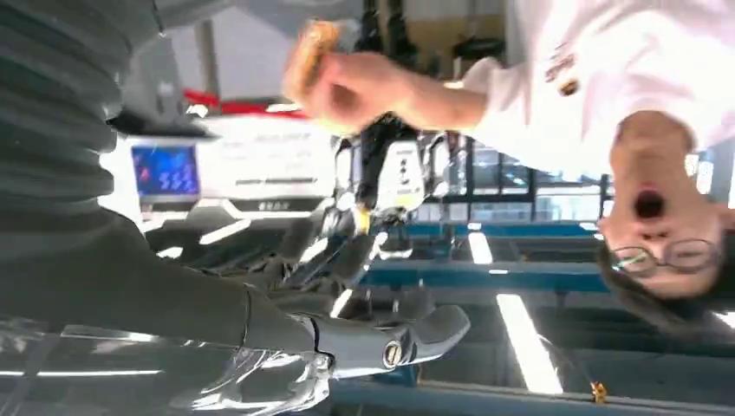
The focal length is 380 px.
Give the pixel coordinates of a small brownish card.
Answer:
[309,48]

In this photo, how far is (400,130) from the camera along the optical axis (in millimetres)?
2071

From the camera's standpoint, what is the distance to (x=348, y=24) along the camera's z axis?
3326 millimetres

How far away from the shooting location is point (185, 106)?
1.356 metres
